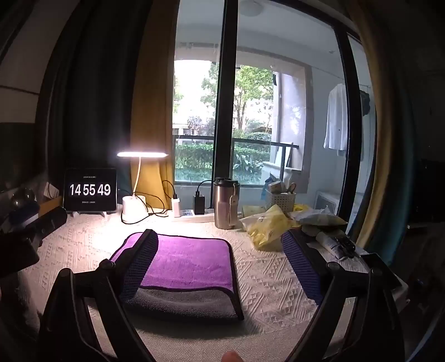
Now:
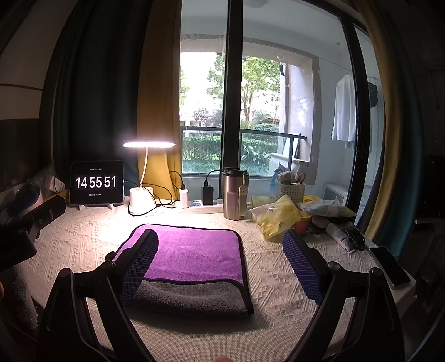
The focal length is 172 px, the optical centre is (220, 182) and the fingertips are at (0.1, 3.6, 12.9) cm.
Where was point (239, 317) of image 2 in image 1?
[229, 323]
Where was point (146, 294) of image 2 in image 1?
[139, 300]
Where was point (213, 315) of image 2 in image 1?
[204, 321]
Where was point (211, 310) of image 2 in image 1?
[202, 316]
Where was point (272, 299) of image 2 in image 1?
[261, 306]
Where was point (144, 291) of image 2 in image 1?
[137, 297]
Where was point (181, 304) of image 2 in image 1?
[173, 310]
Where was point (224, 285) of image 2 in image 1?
[214, 293]
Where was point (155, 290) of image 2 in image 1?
[147, 297]
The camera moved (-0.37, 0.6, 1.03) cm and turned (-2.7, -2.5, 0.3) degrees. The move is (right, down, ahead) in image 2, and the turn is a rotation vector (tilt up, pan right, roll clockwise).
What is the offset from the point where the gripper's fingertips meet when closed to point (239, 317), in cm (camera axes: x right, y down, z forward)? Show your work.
Match in image 1: (229, 323)
Lens distortion: too large to triangulate
Depth: about 20.4 cm
Right of the camera: about 2.9 cm
Down from the camera: about 21.1 cm
Offset = (right, down, depth) - fingertips = (2.9, 21.1, 20.4) - (0.1, 3.6, 12.9) = (2.8, 17.5, 7.5) cm
If I closed now, would that point be between the fingertips? no
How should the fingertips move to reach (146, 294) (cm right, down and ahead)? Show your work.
Match in image 1: (139, 300)
Lens distortion: too large to triangulate
Depth: about 21.2 cm
Right of the camera: about -11.7 cm
Down from the camera: about 18.0 cm
Offset = (right, down, depth) - fingertips = (-11.7, 18.0, 21.2) - (0.1, 3.6, 12.9) = (-11.8, 14.4, 8.3) cm
If I closed now, would that point be between the fingertips? no
